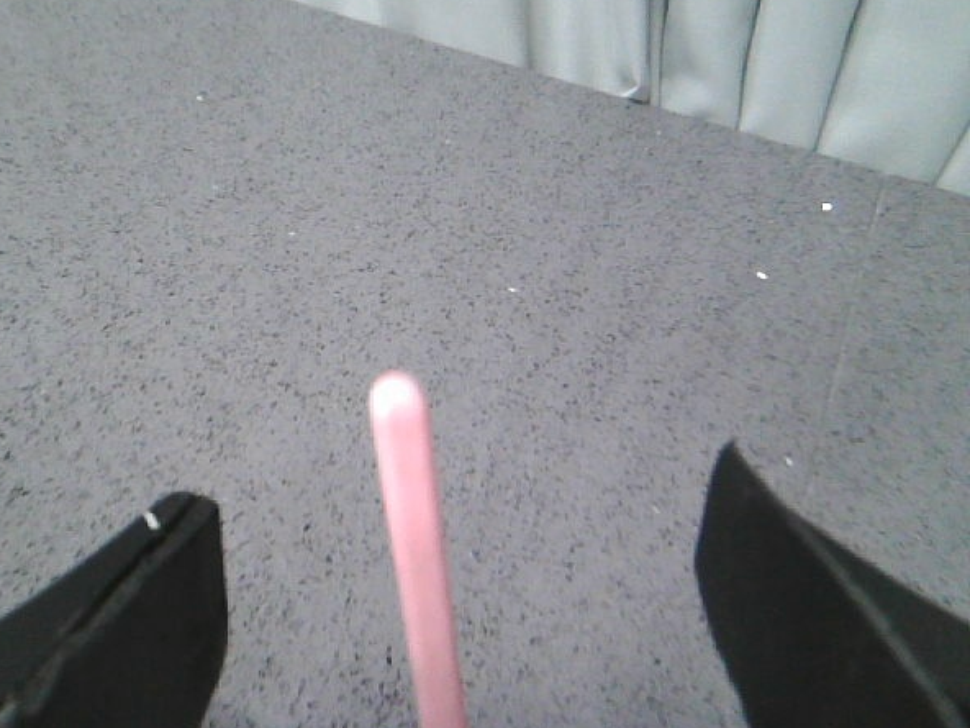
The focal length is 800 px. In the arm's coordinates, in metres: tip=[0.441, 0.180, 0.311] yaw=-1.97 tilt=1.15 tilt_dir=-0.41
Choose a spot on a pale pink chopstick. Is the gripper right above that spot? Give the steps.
Pale pink chopstick: at (413, 522)
Spot straight below the gripper: (461, 545)
Gap right in the image ≈ -0.006 m
Gap up in the image ≈ -0.001 m
Image right, in the arm's axes = (cos(yaw), sin(yaw)) = (cos(-1.97), sin(-1.97)) = (-0.389, -0.921)
Image up, in the arm's axes = (-sin(yaw), cos(yaw)) = (0.921, -0.389)
Move = gap right * image right + gap up * image up = -0.006 * (-0.389, -0.921) + (-0.001) * (0.921, -0.389) = (0.001, 0.006) m
New position = tip + move = (0.441, 0.180) + (0.001, 0.006) = (0.442, 0.186) m
Distance to move = sqrt(0.001^2 + 0.006^2) = 0.006 m
Lined up (within 0.02 m)? 0.006 < 0.02, so yes
